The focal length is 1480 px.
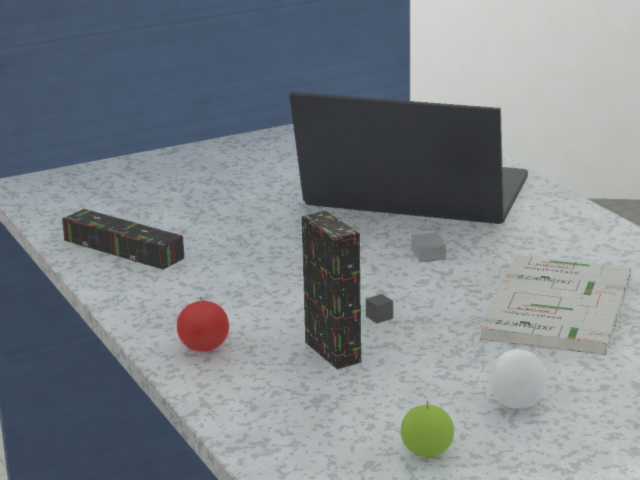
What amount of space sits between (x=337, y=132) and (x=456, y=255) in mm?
271

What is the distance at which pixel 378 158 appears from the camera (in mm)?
2270

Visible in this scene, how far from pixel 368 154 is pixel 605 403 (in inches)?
25.87

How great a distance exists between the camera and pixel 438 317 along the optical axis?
198.9cm

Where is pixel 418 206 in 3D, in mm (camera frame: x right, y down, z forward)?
(154, -52, 2304)

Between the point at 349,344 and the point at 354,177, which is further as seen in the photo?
the point at 354,177

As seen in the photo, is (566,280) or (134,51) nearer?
(566,280)

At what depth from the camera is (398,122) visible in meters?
2.218

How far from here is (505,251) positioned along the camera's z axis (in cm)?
218.4

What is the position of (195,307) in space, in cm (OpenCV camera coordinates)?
(-15.9, 8.6, 189.3)

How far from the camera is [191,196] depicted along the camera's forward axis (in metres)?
2.416

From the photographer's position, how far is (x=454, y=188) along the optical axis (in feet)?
7.423

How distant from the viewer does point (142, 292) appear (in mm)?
2083

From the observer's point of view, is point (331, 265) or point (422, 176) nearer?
point (331, 265)

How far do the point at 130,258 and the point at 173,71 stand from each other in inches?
20.51

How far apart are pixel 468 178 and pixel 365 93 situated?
0.595 meters

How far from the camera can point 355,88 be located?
9.112ft
